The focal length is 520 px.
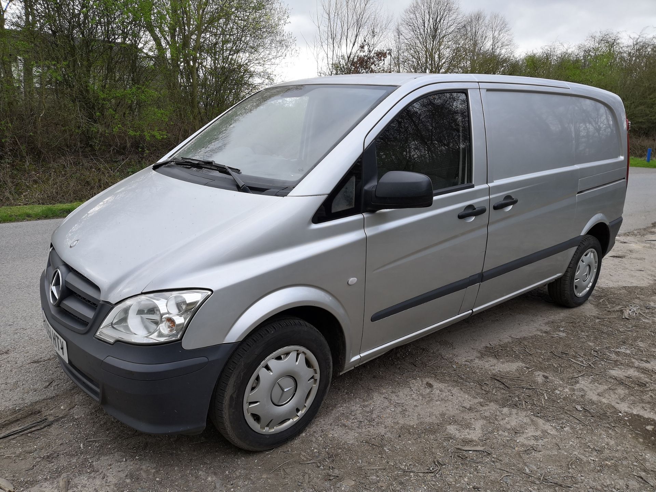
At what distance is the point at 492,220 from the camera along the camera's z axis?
339 centimetres

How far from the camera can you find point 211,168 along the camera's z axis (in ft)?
9.89

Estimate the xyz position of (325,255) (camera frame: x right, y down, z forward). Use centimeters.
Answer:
(-1, 5, 252)

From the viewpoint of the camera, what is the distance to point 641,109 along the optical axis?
90.1ft

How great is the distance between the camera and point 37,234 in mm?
6578

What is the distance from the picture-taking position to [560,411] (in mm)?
2994

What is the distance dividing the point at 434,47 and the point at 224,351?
81.8 ft

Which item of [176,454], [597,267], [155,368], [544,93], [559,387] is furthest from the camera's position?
[597,267]

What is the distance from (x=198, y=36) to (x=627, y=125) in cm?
1141

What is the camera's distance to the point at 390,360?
3533 mm

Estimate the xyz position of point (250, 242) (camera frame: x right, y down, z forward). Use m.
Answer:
(-0.35, -0.01, 2.31)

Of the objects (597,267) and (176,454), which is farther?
(597,267)

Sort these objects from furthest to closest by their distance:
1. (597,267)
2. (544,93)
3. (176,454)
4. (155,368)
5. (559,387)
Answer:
(597,267)
(544,93)
(559,387)
(176,454)
(155,368)

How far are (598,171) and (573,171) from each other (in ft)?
1.47

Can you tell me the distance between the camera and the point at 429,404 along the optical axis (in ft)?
9.90

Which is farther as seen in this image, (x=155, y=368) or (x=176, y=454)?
(x=176, y=454)

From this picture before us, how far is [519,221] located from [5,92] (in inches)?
442

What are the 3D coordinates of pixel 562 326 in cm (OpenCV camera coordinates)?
(193, 66, 427)

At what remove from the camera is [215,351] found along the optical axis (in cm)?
219

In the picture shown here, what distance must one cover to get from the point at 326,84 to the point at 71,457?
252 centimetres

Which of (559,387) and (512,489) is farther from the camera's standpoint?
(559,387)

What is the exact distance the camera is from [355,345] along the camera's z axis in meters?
2.84

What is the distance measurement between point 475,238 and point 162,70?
38.7 feet
